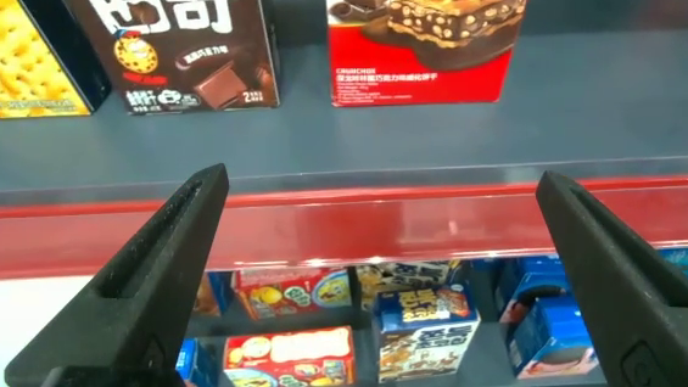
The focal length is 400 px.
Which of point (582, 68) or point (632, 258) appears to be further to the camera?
point (582, 68)

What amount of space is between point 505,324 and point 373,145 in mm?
452

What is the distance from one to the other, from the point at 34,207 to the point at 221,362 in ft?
1.344

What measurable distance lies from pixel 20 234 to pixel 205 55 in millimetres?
137

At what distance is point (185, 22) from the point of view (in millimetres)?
206

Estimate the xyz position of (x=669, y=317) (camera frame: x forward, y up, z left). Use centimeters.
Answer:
(7.3, -2.3, -6.1)

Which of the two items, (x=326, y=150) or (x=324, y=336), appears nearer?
(x=326, y=150)

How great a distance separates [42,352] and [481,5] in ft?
0.691

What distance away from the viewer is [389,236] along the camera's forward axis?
21.0 cm

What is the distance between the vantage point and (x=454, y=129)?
0.227 meters

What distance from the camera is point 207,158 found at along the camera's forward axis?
222 millimetres

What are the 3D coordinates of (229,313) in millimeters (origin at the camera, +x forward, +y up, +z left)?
(592, -179, 170)

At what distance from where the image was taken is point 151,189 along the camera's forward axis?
0.703ft

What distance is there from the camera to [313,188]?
0.210 m

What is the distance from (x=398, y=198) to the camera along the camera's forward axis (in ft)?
0.664

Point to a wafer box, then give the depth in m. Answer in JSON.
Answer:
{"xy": [421, 35], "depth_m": 0.206}

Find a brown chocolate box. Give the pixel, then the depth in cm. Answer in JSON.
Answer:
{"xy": [175, 41], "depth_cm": 21.4}

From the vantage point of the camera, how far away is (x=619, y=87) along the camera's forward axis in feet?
0.814

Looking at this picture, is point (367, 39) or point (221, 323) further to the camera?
point (221, 323)
